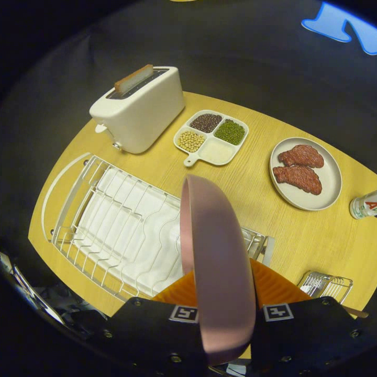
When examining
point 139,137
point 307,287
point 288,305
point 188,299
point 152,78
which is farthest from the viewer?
point 139,137

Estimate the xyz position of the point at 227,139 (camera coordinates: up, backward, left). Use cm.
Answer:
(13.5, -38.7, -8.8)

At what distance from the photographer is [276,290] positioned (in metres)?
0.074

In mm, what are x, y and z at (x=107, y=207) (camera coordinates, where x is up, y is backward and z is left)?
(-47, -372, 193)

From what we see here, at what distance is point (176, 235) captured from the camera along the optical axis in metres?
0.331

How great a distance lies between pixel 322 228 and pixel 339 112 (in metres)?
0.350

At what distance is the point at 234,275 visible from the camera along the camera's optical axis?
0.237ft

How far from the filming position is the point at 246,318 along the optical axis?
0.178 ft

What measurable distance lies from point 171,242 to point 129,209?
124mm

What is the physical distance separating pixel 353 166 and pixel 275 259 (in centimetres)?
39.9

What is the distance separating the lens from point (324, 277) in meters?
0.215

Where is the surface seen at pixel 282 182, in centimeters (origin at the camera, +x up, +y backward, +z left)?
(1.7, -32.8, -20.0)

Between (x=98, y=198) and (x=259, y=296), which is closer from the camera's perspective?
(x=259, y=296)

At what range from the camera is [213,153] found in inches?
15.11

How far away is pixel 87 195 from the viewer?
0.388 m

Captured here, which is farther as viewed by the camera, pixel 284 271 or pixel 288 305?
pixel 284 271

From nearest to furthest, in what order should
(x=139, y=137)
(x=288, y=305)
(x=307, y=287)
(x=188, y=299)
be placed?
(x=288, y=305)
(x=188, y=299)
(x=307, y=287)
(x=139, y=137)

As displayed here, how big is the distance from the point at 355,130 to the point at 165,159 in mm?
523

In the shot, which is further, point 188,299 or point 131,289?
point 131,289

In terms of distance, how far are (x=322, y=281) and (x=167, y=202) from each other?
1.239 feet

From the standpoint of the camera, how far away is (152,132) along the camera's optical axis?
0.394 m

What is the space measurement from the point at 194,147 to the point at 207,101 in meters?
0.217

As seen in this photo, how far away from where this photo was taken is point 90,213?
0.373 metres
